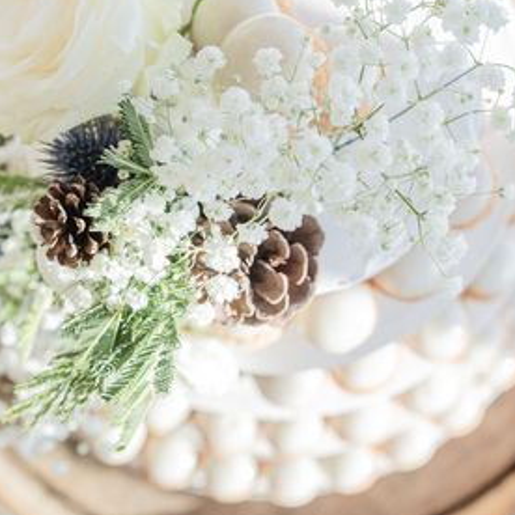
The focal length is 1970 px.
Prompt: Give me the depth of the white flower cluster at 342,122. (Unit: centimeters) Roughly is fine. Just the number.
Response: 91

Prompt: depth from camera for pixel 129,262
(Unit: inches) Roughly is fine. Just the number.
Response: 36

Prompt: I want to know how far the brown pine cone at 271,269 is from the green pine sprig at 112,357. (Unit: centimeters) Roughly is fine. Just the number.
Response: 9

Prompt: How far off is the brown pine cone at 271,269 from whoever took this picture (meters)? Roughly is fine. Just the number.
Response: 0.96

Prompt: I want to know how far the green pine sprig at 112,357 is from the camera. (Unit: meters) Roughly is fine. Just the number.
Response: 0.95

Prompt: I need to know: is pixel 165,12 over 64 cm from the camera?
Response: Yes.

